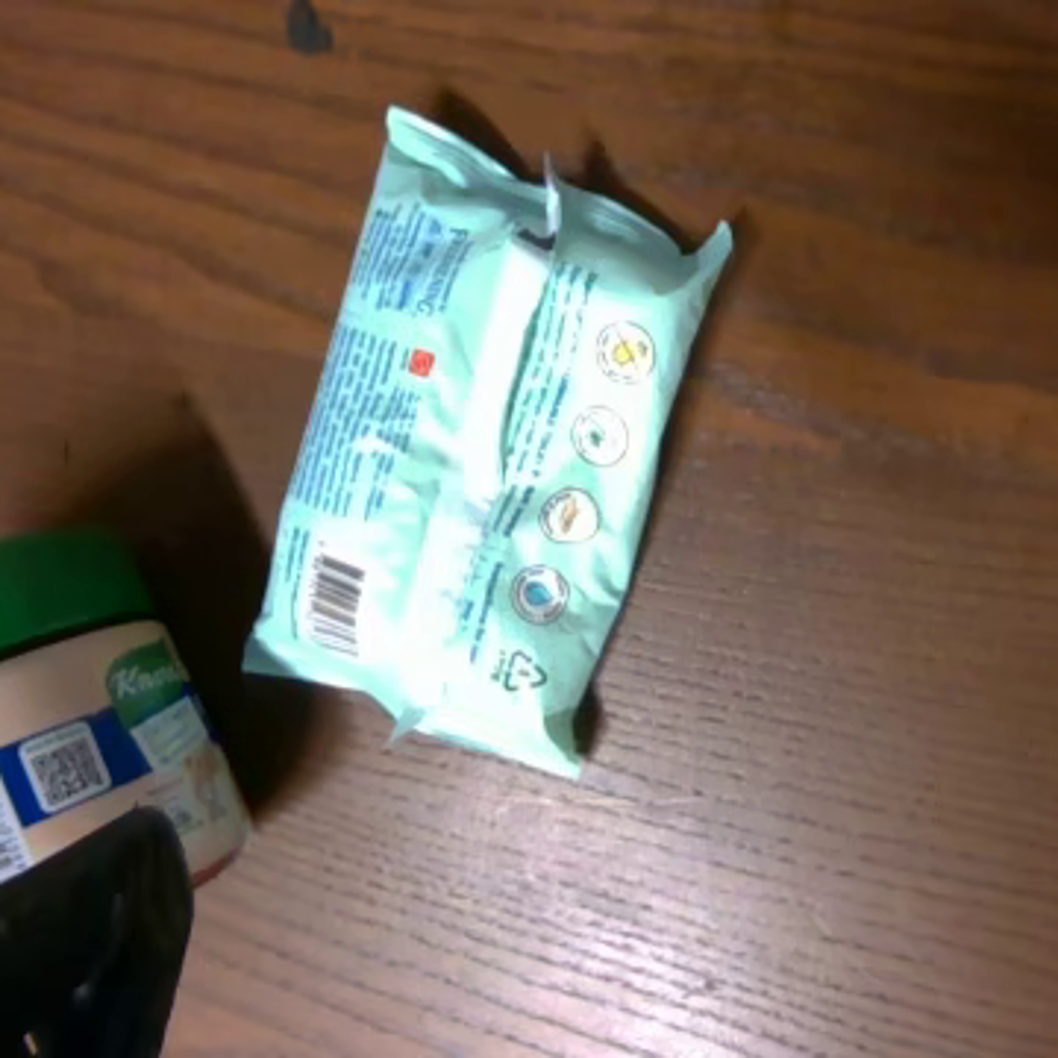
What's the minimum gripper opening that fits around the pale green packet (inches)? Answer in a sentence.
Answer: The pale green packet is approximately 3 inches in width.
I need the length of the pale green packet. (in inches) Answer in a sentence.
Answer: The estimated length of the pale green packet is 5 inches.
What's the z-distance of the pale green packet from the camera (inches)? Answer in a sentence.
Answer: In camera coordinates, the pale green packet has a depth of 8 inches.
